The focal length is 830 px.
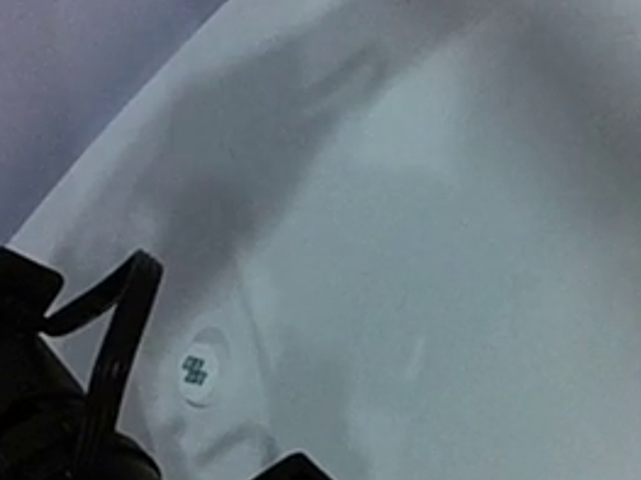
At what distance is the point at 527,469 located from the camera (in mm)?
293

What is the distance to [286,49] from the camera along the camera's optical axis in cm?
44.2

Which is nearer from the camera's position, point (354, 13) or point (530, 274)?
point (530, 274)

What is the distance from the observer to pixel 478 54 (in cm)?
36.4

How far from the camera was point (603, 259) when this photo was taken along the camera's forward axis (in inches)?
11.79

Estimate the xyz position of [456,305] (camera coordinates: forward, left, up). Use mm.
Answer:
(332, -55, -27)

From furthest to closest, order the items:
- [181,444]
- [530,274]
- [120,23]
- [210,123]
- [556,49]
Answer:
[120,23], [210,123], [181,444], [556,49], [530,274]

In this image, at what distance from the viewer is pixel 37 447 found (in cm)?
18.4

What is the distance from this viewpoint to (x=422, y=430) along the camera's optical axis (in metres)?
0.324

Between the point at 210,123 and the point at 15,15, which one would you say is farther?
the point at 15,15

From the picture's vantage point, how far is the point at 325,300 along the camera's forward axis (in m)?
0.374

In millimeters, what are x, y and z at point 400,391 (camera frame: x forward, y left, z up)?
(337, -33, -62)

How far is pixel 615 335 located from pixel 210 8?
37.9 cm

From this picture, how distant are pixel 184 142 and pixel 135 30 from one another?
12.5 centimetres

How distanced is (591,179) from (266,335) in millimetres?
168

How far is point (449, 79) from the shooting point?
370 mm

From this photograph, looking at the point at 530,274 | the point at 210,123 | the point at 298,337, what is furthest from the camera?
the point at 210,123

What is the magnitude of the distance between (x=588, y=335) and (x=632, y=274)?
2.8 cm

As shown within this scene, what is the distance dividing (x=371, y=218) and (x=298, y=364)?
7.4cm

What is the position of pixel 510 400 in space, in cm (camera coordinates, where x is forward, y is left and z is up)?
(30.5, -7.2, -6.1)

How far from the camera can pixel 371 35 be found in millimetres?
408

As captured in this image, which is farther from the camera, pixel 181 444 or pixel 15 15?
pixel 15 15

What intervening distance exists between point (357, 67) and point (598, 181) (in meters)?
0.147
